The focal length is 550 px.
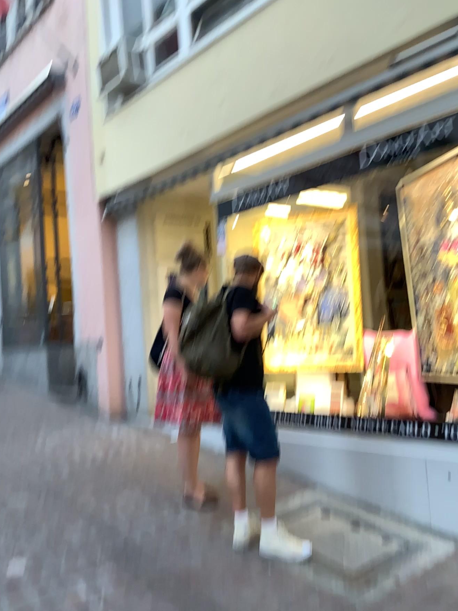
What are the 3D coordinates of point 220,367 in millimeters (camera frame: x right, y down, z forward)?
(-44, 343, 3067)

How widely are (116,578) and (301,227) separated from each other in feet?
10.3

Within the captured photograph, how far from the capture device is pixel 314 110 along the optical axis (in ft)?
12.1

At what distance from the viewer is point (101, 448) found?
172 inches

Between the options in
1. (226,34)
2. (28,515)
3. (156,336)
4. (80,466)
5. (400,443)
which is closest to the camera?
(28,515)

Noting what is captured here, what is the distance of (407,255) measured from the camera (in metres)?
3.83

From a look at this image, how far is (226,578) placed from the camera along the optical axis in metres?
2.87

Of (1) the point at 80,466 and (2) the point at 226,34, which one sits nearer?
(1) the point at 80,466

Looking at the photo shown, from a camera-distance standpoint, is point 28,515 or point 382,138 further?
point 382,138

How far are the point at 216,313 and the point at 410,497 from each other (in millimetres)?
1618

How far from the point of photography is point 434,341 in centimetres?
385

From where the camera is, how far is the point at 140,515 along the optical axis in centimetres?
334

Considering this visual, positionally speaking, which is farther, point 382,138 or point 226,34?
point 226,34

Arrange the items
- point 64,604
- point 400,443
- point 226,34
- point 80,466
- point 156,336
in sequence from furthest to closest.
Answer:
point 226,34
point 80,466
point 156,336
point 400,443
point 64,604

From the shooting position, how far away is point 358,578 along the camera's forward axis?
2722mm

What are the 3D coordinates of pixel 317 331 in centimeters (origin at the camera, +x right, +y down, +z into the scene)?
(76, 22, 481)

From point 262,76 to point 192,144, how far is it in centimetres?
90

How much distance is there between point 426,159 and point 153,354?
2153 mm

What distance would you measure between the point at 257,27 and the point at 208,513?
3.46 metres

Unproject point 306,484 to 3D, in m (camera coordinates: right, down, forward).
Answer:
(0.57, 1.30, 4.03)

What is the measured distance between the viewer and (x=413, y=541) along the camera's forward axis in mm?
3059

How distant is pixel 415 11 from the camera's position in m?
3.16

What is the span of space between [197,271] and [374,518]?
1919mm
